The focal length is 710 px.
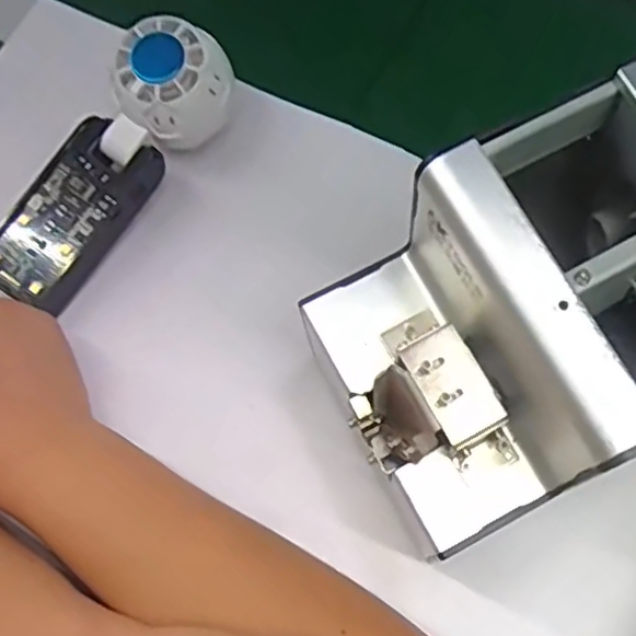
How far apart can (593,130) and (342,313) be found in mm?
126

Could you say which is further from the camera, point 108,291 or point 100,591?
point 108,291

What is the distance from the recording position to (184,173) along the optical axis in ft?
1.399

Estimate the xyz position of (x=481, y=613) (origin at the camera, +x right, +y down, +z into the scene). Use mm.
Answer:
(81, 148, 332)

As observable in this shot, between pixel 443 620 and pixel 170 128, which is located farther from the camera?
pixel 170 128

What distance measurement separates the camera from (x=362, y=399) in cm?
29.7

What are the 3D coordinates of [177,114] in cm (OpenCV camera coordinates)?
(-7.2, -10.5, 39.8)

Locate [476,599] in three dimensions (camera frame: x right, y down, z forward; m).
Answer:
(0.079, 0.141, 0.334)

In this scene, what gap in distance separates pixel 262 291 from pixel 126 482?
140mm

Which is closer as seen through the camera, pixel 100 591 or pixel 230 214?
pixel 100 591

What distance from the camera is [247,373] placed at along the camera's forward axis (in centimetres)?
39.2

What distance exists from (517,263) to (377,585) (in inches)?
7.44

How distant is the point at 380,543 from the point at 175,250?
201 millimetres

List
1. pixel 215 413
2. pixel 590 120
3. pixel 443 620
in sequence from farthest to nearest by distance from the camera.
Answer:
pixel 215 413, pixel 443 620, pixel 590 120

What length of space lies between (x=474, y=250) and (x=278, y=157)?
193 millimetres

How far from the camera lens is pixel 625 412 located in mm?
219

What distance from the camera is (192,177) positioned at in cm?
42.7

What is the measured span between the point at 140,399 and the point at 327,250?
135mm

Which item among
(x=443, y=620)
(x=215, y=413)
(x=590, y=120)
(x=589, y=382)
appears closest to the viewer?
(x=589, y=382)

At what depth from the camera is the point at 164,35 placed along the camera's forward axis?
0.391 metres

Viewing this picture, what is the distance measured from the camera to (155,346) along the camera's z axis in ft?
1.333

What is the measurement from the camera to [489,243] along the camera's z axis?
0.245 m

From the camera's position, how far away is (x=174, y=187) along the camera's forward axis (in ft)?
1.391
